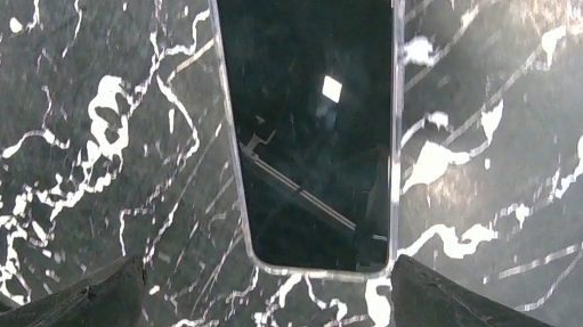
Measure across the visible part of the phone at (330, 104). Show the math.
Actual size ≈ 7.5 cm
Edges: (225, 104), (401, 104)
Size in pixels = 401 − 225 = 176 px
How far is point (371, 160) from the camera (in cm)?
19.2
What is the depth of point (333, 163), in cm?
19.7
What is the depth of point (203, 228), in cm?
24.6
